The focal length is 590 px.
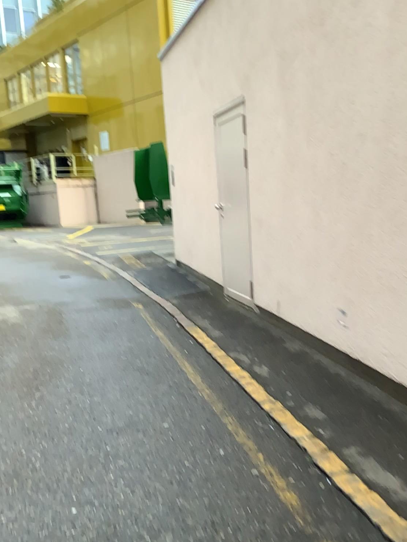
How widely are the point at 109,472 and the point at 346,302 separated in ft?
6.56

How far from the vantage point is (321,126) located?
4.12 meters

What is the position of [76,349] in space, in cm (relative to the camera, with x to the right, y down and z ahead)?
(-106, 65, 490)

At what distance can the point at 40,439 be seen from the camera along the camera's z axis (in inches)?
130

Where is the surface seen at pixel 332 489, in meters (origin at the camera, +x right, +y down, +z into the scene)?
(0.60, 1.01, 2.65)

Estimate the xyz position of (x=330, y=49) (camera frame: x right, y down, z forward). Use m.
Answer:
(0.84, -1.46, 3.89)

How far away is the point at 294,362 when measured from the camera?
4.48 meters

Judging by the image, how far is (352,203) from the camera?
381 centimetres

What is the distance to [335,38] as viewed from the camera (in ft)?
12.5

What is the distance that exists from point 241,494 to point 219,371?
180 cm

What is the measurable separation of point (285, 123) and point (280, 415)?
240 centimetres

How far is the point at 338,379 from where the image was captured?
13.2 ft

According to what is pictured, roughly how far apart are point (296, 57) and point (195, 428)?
2.81 metres

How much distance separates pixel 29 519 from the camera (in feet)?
8.16

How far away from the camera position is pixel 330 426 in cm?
326

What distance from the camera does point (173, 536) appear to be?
7.63 ft
